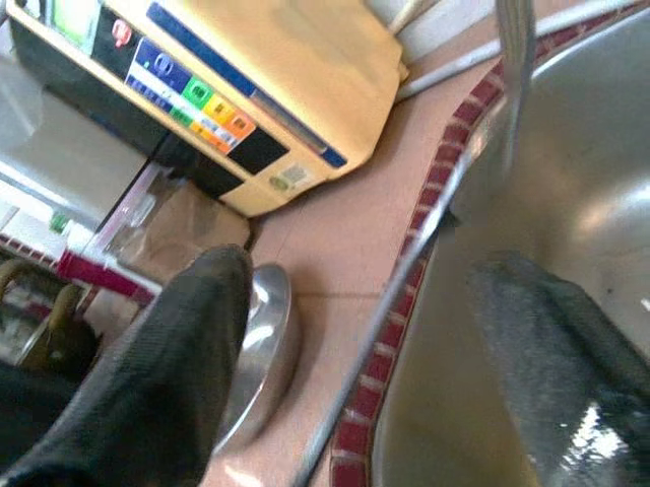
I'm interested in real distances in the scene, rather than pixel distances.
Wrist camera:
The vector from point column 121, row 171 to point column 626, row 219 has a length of 0.465 m.
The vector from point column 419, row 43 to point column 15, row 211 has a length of 0.724 m.
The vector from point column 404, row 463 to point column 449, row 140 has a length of 0.207 m.
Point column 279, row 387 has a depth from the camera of 0.255 m.
